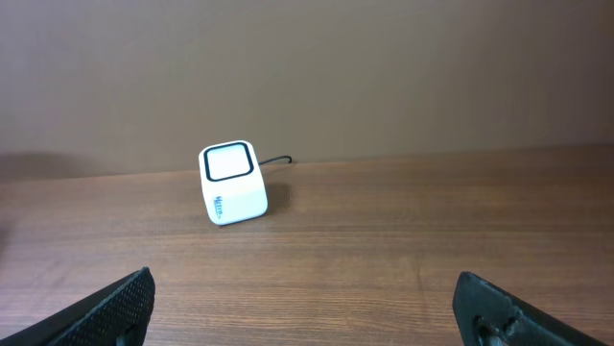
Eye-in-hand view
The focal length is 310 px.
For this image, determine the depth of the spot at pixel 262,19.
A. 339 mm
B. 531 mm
B
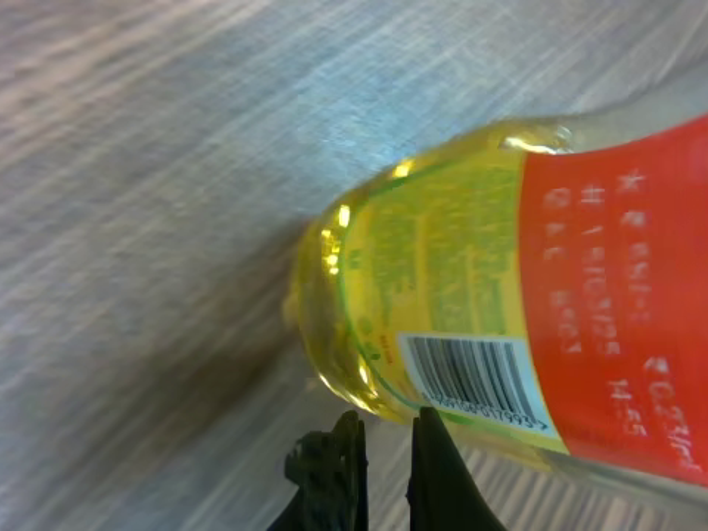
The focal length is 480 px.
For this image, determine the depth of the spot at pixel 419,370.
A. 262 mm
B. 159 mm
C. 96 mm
C
